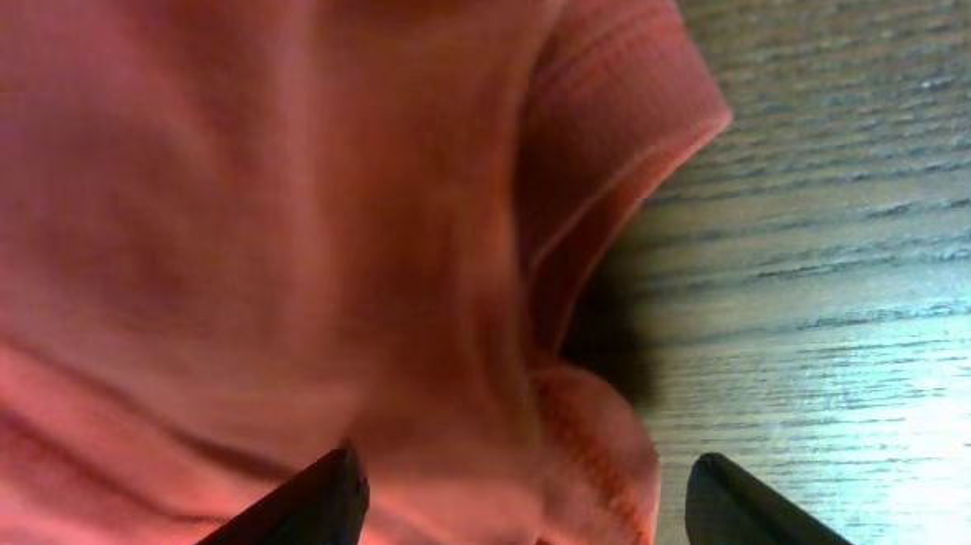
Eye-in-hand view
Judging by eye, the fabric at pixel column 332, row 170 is 9.8 cm from the camera.
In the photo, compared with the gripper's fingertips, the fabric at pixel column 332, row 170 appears higher.
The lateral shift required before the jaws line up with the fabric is 3.5 cm to the left.
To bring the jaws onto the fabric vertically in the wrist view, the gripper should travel 4.9 cm up.
